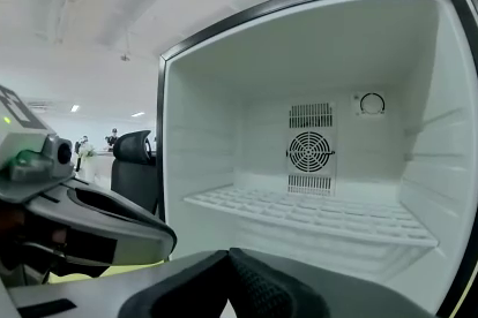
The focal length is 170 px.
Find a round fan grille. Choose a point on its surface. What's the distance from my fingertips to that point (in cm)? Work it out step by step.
Where the fingertips would meet: at (220, 244), depth ≈ 10.7 cm
Round fan grille: at (308, 152), depth ≈ 33.0 cm
Forward = object depth − fingertip depth = 33.0 − 10.7 = 22.3 cm
Right of the fingertips ≈ 16.2 cm
Down from the fingertips ≈ -7.2 cm
Straight-line distance = √(forward² + right² + down²) = √(22.3² + 16.2² + (-7.2)²) = 28.5 cm
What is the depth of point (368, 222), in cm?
18.1
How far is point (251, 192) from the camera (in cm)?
35.6
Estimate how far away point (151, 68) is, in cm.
351.3
